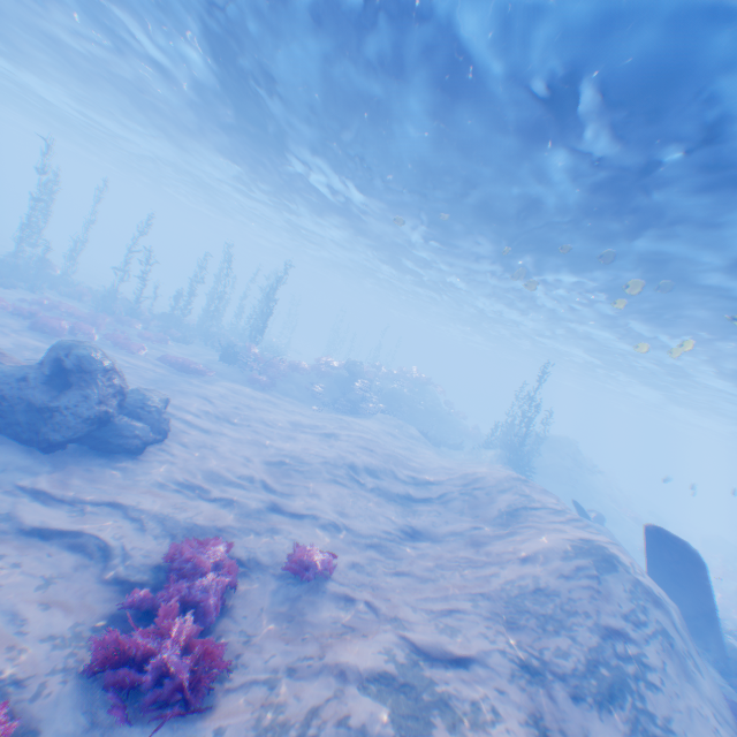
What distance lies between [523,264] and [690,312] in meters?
7.83

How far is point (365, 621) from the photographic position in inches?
263

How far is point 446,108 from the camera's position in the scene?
10938 mm

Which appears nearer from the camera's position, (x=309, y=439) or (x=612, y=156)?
(x=612, y=156)

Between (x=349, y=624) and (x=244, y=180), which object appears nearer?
(x=349, y=624)

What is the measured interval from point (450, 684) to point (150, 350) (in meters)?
21.1

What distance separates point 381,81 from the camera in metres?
11.0

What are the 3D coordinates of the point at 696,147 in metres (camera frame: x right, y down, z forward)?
(7.66, -5.16, 8.62)

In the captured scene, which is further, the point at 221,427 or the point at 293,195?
the point at 293,195

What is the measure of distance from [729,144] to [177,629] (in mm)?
14064

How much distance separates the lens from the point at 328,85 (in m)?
12.3

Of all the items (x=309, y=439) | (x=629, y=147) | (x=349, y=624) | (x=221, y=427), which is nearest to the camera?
(x=349, y=624)

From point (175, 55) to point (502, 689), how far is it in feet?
71.4

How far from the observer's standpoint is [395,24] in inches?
349

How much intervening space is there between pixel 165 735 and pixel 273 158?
23.4 metres

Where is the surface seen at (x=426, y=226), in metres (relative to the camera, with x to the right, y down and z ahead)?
(3.30, -8.08, 20.94)

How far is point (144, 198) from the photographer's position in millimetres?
70438

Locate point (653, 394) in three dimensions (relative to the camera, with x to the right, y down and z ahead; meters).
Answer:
(31.93, 2.90, 41.28)

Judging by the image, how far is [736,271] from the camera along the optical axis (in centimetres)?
1257

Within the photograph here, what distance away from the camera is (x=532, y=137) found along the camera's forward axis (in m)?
10.6

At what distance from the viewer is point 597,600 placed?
23.9 ft

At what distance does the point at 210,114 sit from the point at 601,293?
22.3 m

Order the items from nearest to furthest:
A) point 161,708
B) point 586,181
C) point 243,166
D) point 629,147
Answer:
point 161,708 → point 629,147 → point 586,181 → point 243,166
